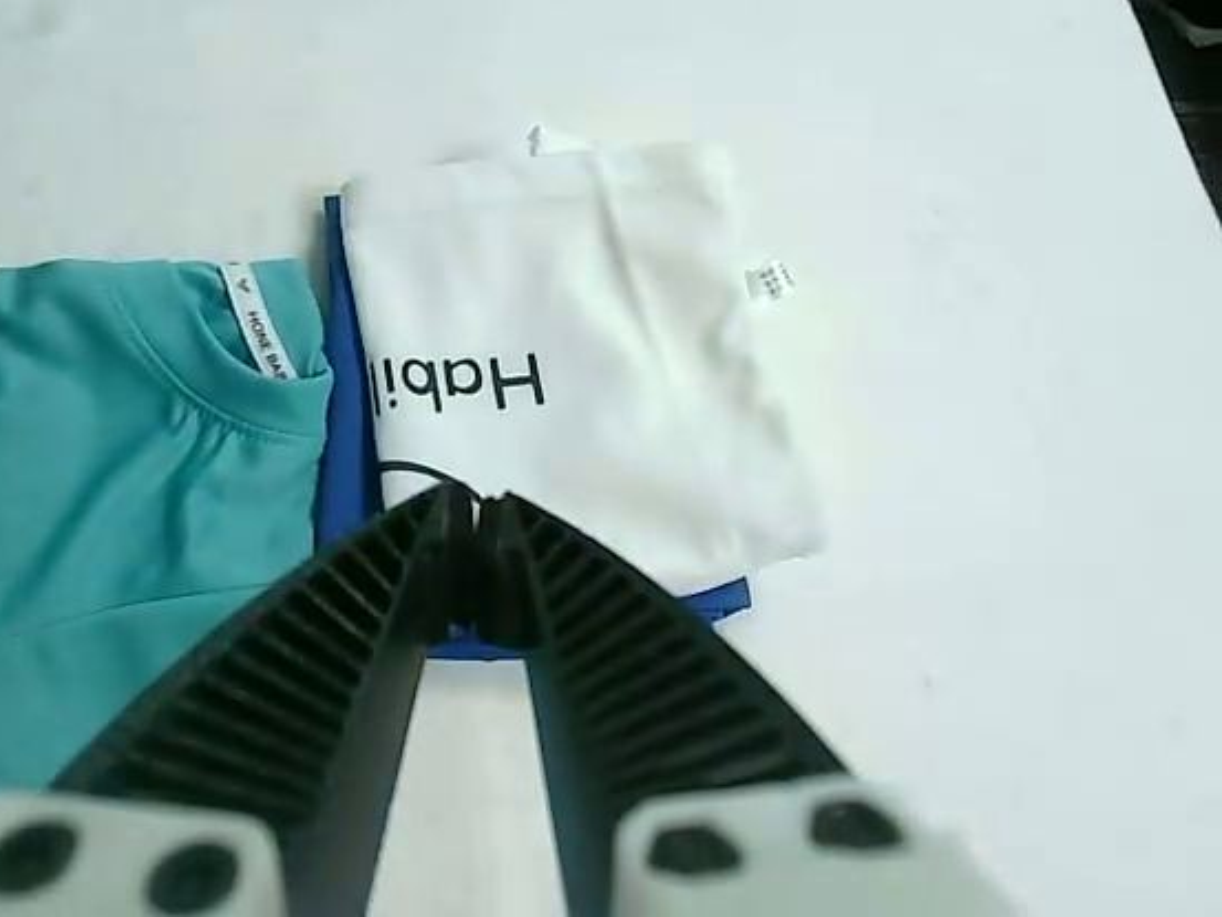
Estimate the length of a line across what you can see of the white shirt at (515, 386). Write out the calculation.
True span ≈ 13.1 cm
Endpoints: (372, 410), (751, 349)
Span in the image = √((751 − 372)² + (410 − 349)²) = 384 px
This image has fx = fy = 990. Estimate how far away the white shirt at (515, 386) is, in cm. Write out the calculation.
Depth = focal length × true span ÷ span in the image = 990 × 13.1 ÷ 384 = 33.8 cm
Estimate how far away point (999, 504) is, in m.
0.40
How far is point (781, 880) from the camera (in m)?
0.07
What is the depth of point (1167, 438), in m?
0.43
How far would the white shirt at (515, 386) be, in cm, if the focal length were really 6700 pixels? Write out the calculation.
Depth = focal length × true span ÷ span in the image = 6700 × 13.1 ÷ 384 = 228.6 cm
